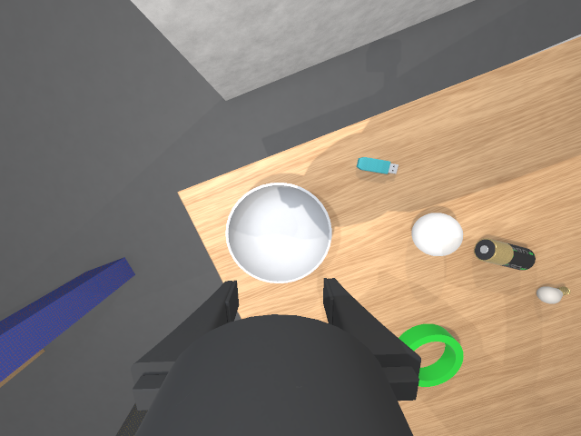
Q: Say how far the spot at pixel [550, 278] is from the battery near [504, 254].
A: Approx. 137 mm
Q: The spot at pixel [497, 338] and the bowl near [279, 232]: which of them is farther from the lens?
A: The spot at pixel [497, 338]
Q: In terms of distance to the camera, which is greater: the battery near [504, 254] or the spot at pixel [35, 35]?
A: The spot at pixel [35, 35]
Q: Can you see whether the bulb near [552, 293] or the ball near [437, 234] is farther from the camera?
A: The bulb
Q: depth from camera for the USB stick near [377, 165]
A: Approx. 294 mm
